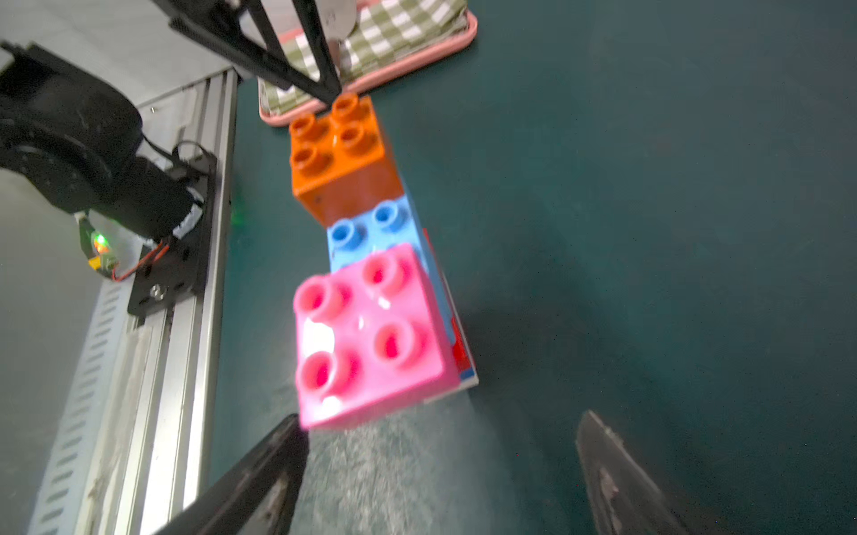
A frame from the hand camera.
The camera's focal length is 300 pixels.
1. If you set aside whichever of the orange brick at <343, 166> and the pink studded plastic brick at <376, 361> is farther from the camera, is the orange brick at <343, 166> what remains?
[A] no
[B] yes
A
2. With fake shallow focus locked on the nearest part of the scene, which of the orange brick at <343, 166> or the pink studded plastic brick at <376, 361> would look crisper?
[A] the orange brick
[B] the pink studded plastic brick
B
